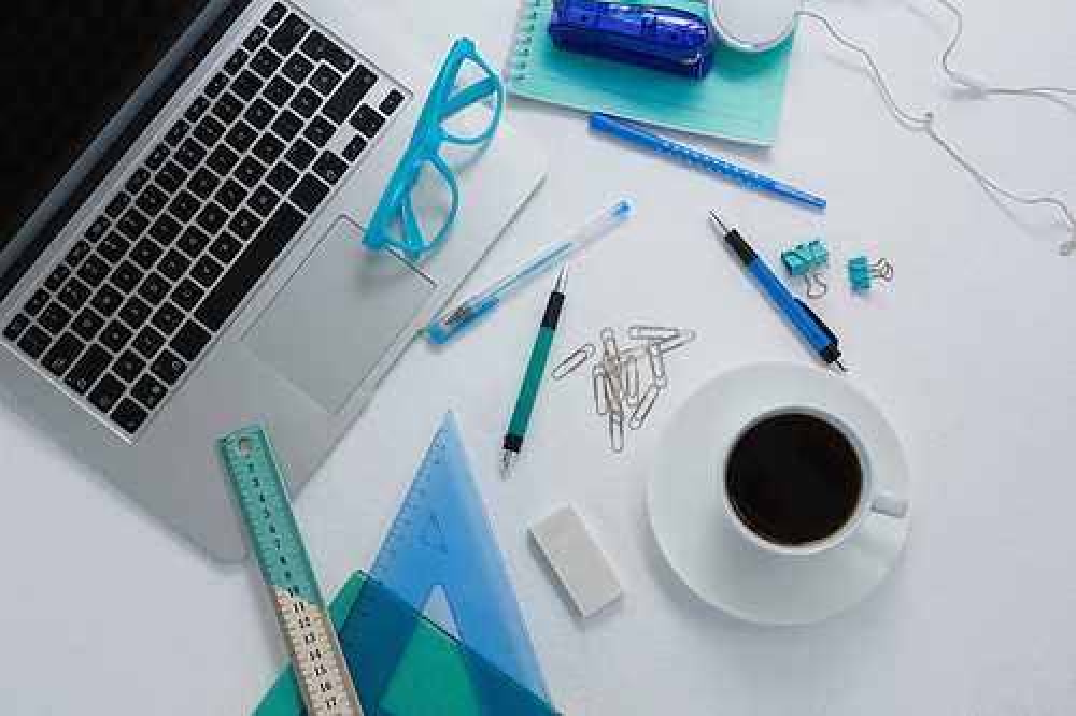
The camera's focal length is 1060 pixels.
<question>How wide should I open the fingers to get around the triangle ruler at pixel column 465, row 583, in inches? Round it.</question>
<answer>about 4 inches</answer>
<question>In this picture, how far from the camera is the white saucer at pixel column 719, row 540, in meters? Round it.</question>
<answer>about 0.60 meters</answer>
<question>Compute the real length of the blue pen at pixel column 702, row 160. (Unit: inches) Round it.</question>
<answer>about 6 inches</answer>
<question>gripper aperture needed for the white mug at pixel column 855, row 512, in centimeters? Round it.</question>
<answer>about 8 centimeters</answer>
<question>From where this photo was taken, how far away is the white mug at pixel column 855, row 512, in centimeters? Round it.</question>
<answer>about 56 centimeters</answer>
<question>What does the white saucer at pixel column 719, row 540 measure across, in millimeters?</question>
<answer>about 150 millimeters</answer>
